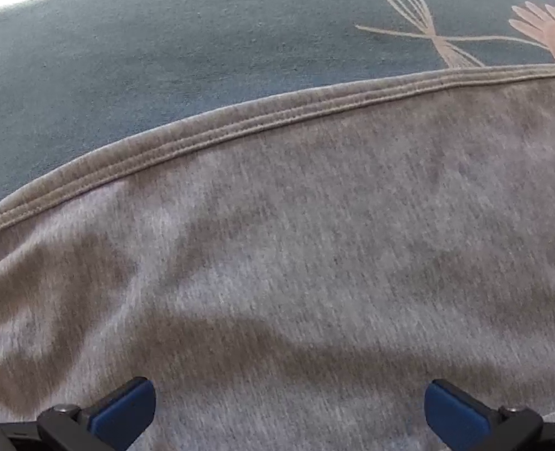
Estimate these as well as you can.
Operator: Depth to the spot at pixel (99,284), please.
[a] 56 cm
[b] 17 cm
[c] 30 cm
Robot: b
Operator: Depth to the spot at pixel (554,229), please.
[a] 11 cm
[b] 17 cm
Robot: b
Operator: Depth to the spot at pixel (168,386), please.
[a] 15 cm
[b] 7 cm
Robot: a
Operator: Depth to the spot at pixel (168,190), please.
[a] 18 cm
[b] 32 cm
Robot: a
